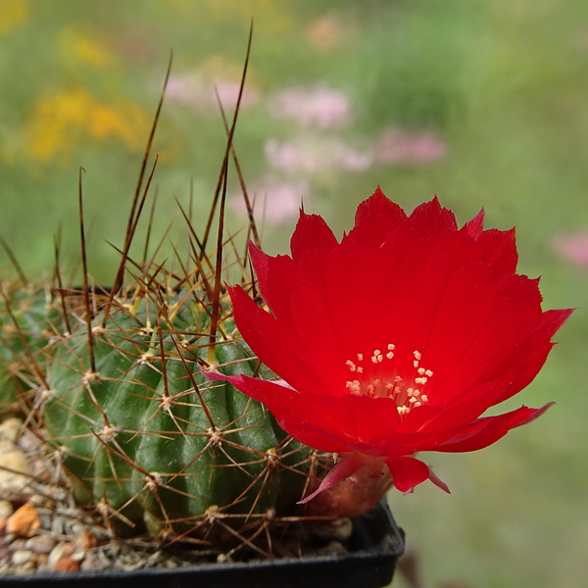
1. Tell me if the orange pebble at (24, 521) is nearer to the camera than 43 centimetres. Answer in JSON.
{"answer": true}
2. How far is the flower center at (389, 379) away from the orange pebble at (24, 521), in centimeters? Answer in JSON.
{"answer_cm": 7.7}
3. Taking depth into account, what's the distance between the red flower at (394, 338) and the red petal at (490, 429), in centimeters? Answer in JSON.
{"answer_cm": 2.3}
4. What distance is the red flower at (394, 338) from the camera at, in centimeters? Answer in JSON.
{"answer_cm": 14.4}
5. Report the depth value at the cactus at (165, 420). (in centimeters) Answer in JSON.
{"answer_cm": 15.4}
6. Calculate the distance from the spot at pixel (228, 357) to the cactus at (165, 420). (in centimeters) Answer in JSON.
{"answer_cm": 1.4}
